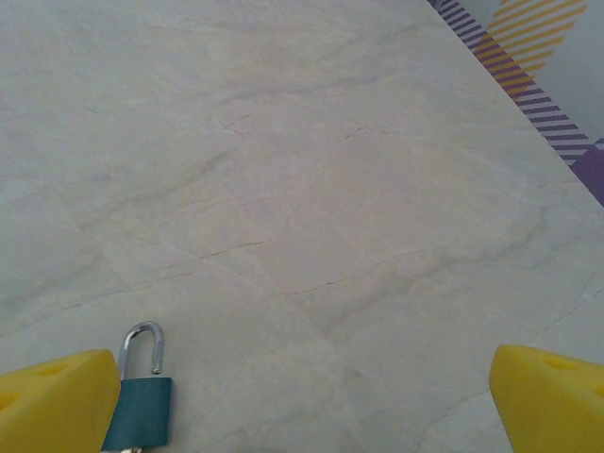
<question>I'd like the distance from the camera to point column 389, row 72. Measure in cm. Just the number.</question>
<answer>30.7</answer>
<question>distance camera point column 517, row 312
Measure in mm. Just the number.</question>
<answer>195</answer>
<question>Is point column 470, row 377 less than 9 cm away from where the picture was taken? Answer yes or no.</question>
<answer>No</answer>
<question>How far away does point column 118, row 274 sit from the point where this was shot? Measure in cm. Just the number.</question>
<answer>18.2</answer>
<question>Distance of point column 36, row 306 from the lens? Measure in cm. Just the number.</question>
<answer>16.9</answer>
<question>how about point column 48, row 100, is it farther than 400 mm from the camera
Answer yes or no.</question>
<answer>No</answer>
